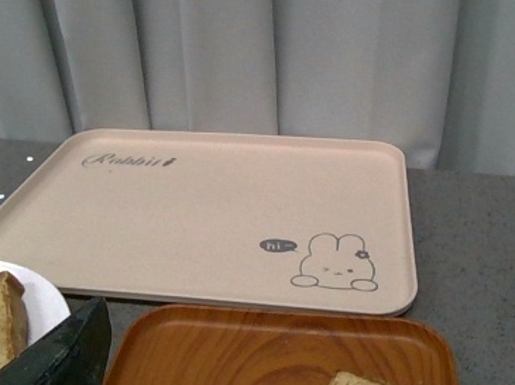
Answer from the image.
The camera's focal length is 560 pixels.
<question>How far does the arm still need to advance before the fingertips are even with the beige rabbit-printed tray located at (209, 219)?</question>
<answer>35.5 centimetres</answer>
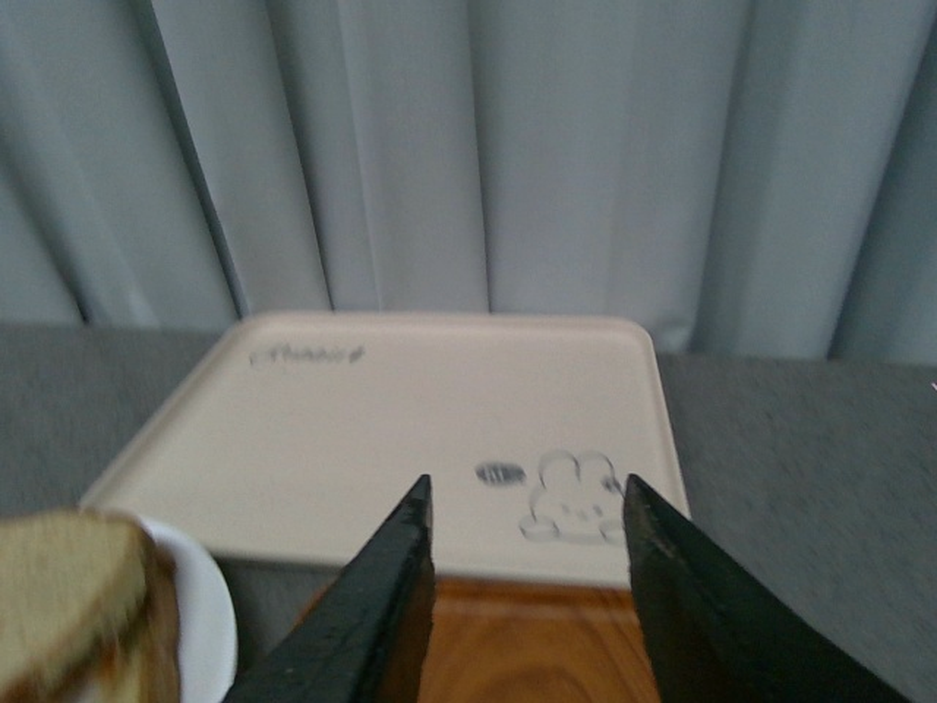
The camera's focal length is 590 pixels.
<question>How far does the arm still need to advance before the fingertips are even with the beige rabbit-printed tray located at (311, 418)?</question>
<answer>28.7 centimetres</answer>
